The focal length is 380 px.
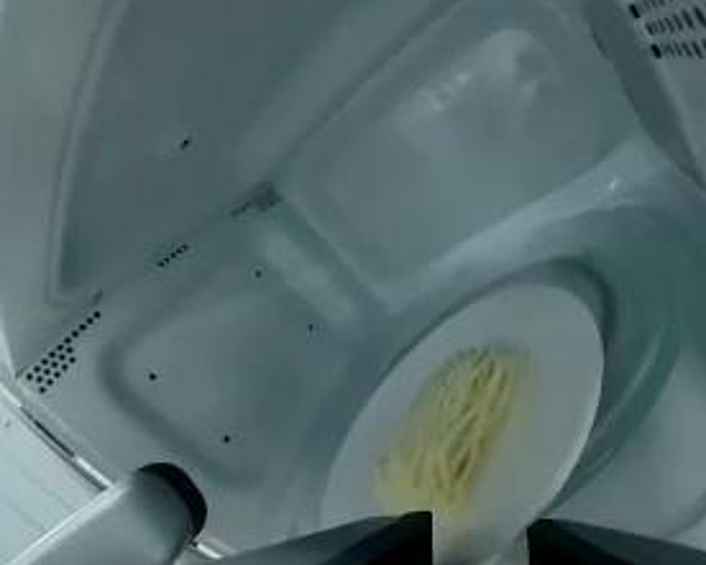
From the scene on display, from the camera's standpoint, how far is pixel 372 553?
0.248ft

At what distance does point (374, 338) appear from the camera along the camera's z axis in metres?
0.351

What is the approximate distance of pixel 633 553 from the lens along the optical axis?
0.054m

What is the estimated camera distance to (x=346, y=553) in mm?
75

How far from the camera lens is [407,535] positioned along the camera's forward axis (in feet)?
0.279

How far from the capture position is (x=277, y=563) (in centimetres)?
7.2
